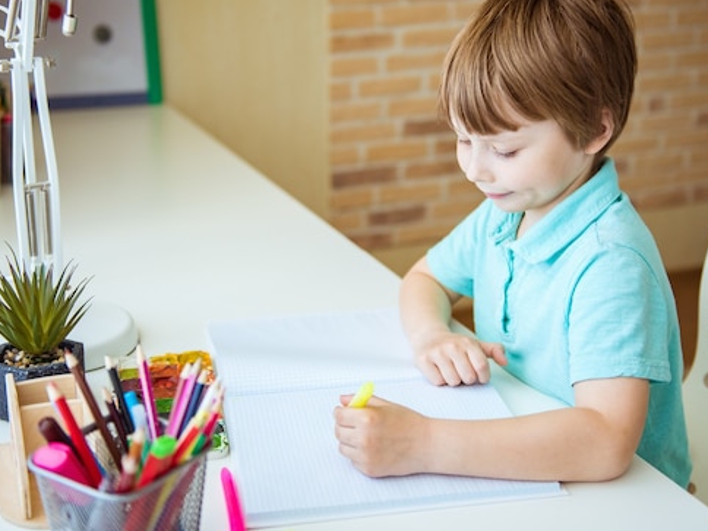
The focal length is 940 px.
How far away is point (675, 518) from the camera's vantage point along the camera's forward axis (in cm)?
75

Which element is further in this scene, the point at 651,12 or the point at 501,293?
the point at 651,12

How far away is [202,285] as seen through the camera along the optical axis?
125cm

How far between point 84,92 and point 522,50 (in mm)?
1627

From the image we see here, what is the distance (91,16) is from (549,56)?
162 cm

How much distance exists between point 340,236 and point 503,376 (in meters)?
0.50

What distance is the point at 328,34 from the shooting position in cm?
245

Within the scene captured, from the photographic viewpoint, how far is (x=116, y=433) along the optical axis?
71 cm

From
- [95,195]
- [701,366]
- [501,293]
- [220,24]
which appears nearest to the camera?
[501,293]

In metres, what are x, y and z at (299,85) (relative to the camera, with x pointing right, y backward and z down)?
(-0.15, -2.50, -0.48)

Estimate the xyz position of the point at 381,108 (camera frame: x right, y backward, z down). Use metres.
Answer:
(0.07, -2.57, -0.43)

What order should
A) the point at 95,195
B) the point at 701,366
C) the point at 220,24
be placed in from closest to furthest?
the point at 701,366 → the point at 95,195 → the point at 220,24

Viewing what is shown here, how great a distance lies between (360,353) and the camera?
3.39 feet

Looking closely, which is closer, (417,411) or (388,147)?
(417,411)

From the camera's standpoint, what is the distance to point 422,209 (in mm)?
2714

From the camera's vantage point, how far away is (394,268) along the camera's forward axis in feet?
9.06

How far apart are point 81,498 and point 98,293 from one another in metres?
0.64

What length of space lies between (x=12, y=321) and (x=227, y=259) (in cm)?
47

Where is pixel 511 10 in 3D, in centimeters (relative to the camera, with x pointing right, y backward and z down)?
(16, -96, -26)

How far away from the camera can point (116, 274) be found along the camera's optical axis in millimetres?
1292

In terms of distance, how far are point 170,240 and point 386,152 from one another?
128 centimetres

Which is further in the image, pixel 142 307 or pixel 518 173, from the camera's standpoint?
pixel 142 307

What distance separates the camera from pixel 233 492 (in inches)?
30.0
